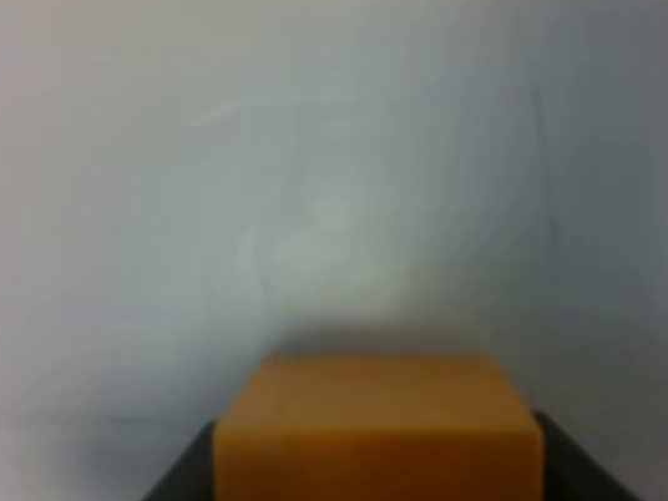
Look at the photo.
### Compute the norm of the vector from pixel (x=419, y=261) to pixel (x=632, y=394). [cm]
4.3 centimeters

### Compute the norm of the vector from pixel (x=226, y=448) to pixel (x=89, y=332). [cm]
5.4 centimeters

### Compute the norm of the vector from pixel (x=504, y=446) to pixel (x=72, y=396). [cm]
8.3 centimeters

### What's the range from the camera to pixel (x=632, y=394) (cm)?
13.0 centimeters

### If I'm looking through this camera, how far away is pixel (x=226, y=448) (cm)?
9.5 centimeters

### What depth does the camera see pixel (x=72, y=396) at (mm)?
140 millimeters

